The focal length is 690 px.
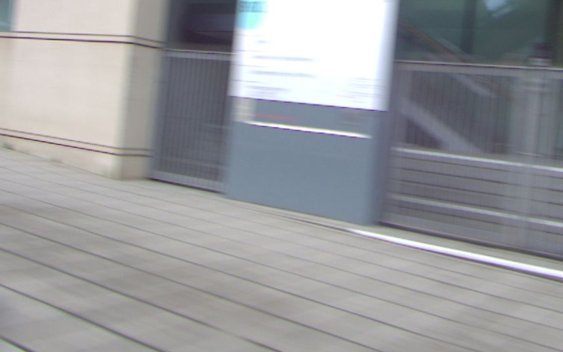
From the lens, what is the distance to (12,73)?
12372mm

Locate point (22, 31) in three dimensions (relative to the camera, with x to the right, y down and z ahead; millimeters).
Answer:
(-4307, -2364, 12120)

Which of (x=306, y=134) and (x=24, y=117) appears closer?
(x=306, y=134)

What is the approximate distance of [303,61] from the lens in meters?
8.92

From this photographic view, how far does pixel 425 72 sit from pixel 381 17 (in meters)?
0.84

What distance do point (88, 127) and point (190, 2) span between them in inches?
155

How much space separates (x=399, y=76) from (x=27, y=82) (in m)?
6.80

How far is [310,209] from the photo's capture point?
885 centimetres

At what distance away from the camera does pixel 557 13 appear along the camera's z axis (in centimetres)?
1314

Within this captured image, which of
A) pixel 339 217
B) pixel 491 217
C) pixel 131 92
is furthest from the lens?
pixel 131 92

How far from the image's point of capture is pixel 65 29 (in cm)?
1144

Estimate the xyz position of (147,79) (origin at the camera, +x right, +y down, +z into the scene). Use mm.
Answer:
(-2011, -1447, 10851)

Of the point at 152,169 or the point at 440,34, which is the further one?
the point at 440,34

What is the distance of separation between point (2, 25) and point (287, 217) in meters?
7.91

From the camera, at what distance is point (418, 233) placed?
8.14 m

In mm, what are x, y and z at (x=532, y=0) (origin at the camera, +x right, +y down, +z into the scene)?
(5174, -3477, 13507)

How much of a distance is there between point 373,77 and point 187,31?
5989mm

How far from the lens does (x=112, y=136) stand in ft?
35.1

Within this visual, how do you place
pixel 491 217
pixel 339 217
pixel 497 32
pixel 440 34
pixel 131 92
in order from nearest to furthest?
pixel 339 217
pixel 491 217
pixel 131 92
pixel 497 32
pixel 440 34

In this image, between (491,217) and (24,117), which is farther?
(24,117)

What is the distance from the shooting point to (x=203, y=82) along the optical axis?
10.4m

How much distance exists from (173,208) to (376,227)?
2.45m

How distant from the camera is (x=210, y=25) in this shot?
42.3 feet
